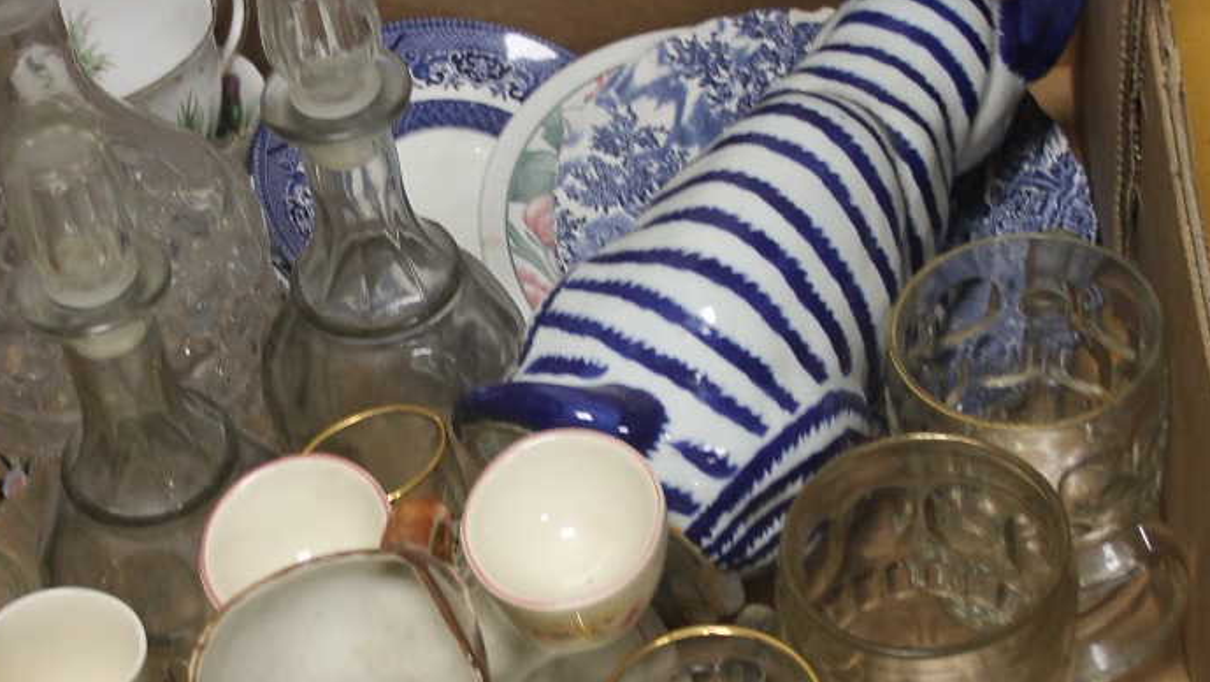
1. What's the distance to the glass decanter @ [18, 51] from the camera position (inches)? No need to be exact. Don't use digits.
thirty-seven inches
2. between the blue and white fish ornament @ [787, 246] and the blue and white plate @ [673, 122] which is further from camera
the blue and white plate
